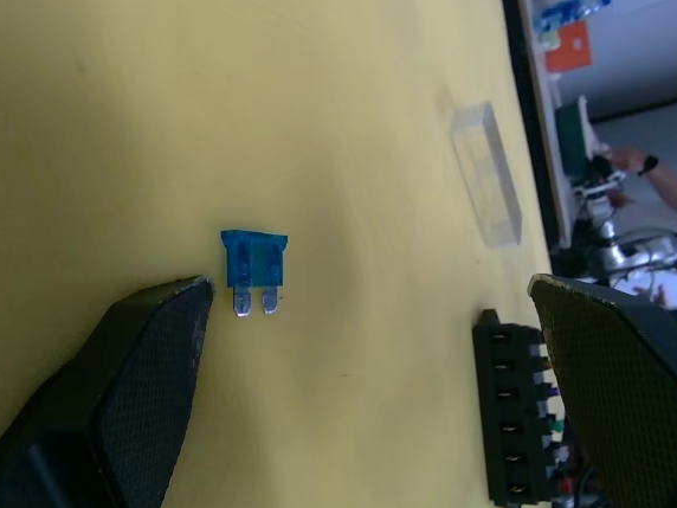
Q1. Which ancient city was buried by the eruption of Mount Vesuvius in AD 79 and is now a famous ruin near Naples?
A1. Pompeii

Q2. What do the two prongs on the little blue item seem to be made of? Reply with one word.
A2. Metal

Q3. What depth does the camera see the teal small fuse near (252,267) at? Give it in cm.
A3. approximately 10.5 cm

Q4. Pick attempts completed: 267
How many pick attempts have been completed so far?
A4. 267 pick attempts

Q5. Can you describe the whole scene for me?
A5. Two black gripper fingers with textured pads reach over a pale yellow surface, with a small blue blade fuse lying between them. A clear block and a black slotted part with colorful pieces along its side are off to the right. In the blurry background there is other equipment and a person's arm with a dark band on the wrist.

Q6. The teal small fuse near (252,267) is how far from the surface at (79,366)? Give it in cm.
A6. approximately 4.8 cm

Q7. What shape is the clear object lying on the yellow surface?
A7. It is a long rectangular block.

